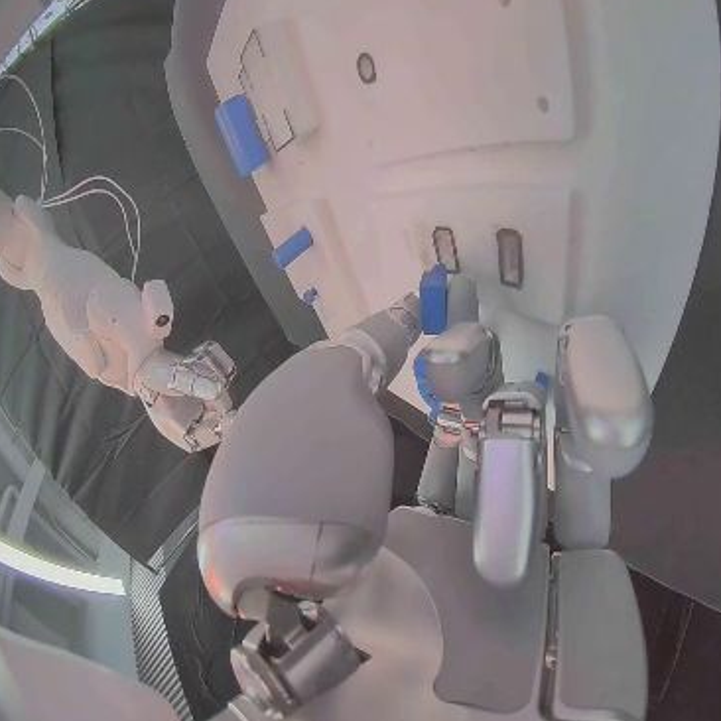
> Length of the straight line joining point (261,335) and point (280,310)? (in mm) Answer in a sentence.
The actual distance between point (261,335) and point (280,310) is close to 739 millimetres.
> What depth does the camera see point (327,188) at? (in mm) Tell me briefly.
Looking through the camera, point (327,188) is about 195 millimetres away.
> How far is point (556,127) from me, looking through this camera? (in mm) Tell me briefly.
The scene depth at point (556,127) is 59 millimetres.
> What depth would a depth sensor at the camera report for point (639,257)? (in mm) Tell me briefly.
The camera is separated from point (639,257) by 60 millimetres.
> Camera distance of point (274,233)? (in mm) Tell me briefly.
Point (274,233) appears at a camera distance of 315 millimetres.
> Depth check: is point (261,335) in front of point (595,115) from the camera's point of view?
no
